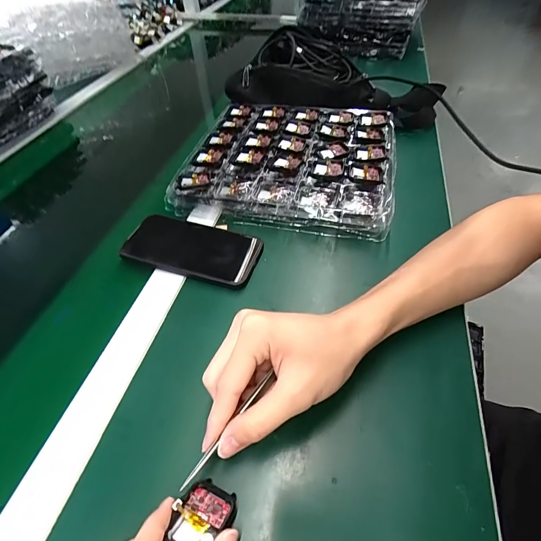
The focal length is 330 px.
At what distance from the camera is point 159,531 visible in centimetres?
20.4

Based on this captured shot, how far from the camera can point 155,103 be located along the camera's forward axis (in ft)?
3.431

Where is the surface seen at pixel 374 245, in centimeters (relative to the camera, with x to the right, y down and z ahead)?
(12.8, -3.0, 40.8)

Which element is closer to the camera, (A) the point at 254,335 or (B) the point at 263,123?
(A) the point at 254,335

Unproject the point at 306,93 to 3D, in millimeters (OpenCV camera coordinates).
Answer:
(65, -319, 601)

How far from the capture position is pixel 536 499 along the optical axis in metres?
0.382

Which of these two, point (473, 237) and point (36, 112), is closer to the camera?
point (473, 237)

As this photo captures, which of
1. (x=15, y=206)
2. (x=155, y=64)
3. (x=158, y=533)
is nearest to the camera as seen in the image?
(x=158, y=533)

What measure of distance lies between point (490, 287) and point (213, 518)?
1.017 feet

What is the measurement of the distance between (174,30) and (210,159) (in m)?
0.980

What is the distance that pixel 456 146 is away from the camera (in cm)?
121.6

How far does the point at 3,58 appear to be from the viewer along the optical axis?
0.594 m

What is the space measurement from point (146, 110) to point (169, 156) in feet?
0.468

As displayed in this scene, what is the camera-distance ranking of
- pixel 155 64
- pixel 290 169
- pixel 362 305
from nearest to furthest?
pixel 362 305 → pixel 290 169 → pixel 155 64

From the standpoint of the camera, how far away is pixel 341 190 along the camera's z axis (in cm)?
40.8

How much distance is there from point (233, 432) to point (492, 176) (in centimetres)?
159.2

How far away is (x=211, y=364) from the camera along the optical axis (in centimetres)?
25.8

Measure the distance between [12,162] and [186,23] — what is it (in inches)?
35.42

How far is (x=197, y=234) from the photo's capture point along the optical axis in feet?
1.363

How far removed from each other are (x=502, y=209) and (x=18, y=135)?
2.686 ft

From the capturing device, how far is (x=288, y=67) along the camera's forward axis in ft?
1.858

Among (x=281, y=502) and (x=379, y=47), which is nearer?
(x=281, y=502)

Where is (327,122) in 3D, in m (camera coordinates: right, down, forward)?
(0.089, -0.232, 0.518)
